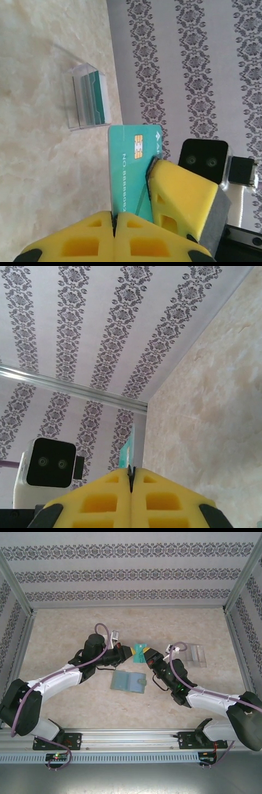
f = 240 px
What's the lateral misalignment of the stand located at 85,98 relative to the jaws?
Left by 52 millimeters
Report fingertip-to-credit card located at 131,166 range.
Approx. 26 millimeters
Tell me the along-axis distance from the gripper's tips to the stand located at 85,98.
Approx. 338 millimeters
